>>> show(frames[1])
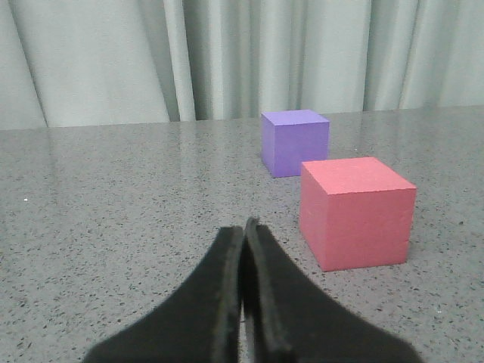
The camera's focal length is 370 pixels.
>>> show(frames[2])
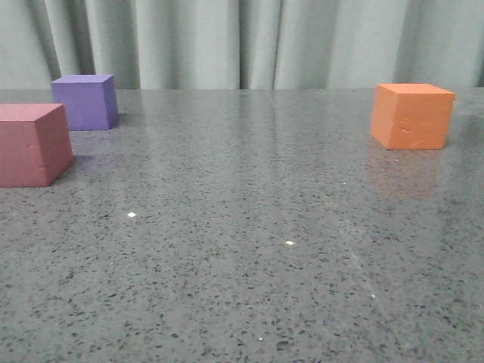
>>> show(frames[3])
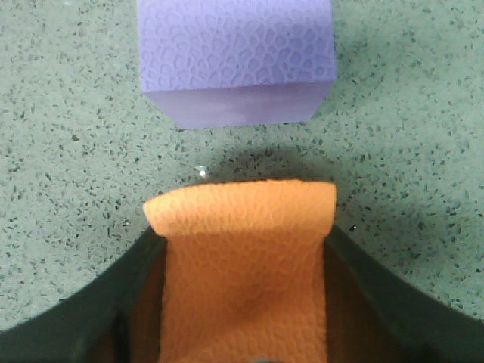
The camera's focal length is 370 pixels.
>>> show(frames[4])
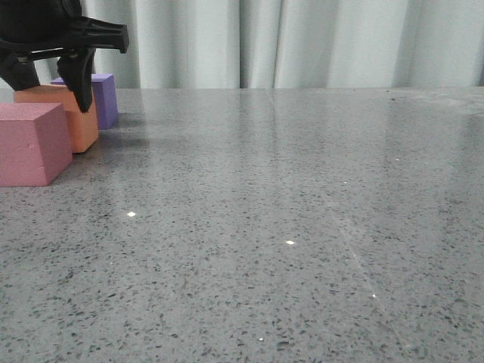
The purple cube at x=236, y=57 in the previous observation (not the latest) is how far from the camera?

0.114 m

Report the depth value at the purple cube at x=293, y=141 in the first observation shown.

0.391 m

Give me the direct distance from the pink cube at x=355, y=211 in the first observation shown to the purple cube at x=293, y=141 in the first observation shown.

0.162 m

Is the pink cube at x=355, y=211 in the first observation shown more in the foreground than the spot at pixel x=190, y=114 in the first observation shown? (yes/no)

Yes

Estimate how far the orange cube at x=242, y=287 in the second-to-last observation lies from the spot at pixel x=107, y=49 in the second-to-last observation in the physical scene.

0.133 m

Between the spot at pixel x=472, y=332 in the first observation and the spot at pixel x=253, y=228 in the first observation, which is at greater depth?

The spot at pixel x=472, y=332 in the first observation

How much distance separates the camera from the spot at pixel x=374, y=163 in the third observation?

0.166 m

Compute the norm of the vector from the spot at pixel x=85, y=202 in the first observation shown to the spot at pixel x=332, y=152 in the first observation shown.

0.294 m

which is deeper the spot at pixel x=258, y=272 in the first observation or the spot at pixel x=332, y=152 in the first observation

The spot at pixel x=332, y=152 in the first observation

